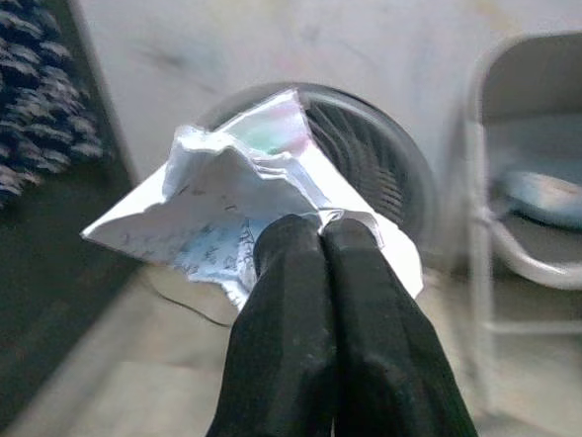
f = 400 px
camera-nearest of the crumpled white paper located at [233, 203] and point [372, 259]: point [372, 259]
